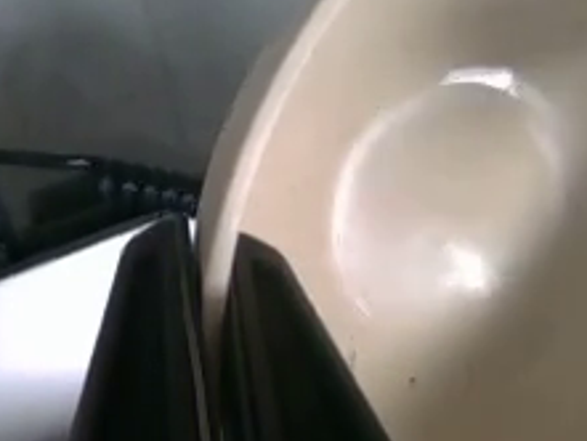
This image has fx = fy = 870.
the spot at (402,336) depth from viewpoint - 16.7cm.
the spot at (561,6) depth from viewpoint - 16.1cm.
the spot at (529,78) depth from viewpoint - 17.0cm.
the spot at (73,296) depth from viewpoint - 39.2cm.
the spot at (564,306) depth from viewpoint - 17.6cm.
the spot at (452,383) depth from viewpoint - 16.9cm.
